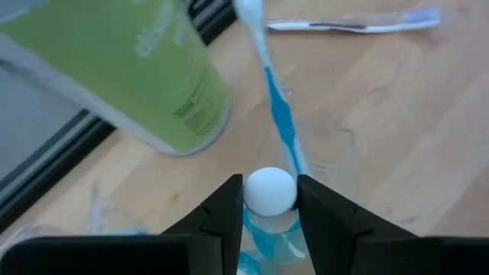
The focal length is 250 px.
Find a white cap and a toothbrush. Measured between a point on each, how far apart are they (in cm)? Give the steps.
White cap: at (270, 186), depth ~ 9.9 cm
Toothbrush: at (374, 23), depth ~ 26.6 cm
Offset in the image plane ~ 19.4 cm
Depth offset = 26.6 - 9.9 = 16.7 cm
Straight-line distance = sqrt(offset in the image plane**2 + depth offset**2) = sqrt(19.4**2 + 16.7**2) = 25.6 cm
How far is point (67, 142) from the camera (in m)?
0.29
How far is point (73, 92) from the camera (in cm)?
15.0
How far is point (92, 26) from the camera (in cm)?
11.5
